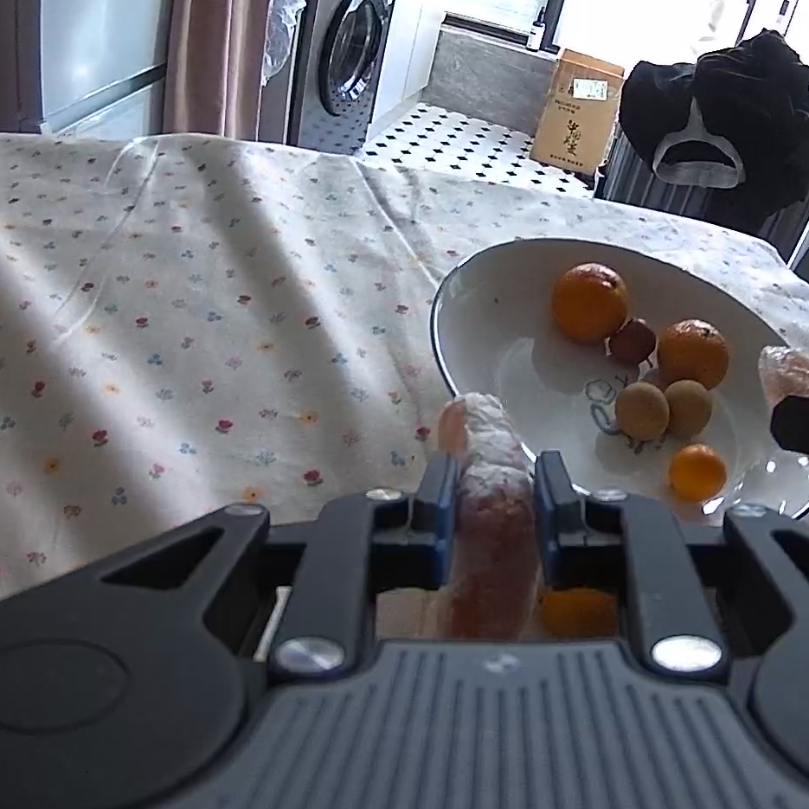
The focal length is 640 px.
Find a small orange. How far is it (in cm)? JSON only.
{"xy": [591, 292], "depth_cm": 33.5}
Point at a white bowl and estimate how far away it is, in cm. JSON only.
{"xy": [495, 339], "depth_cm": 32.0}
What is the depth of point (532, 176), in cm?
240.3
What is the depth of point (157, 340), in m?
0.275
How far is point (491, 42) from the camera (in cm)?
258.3
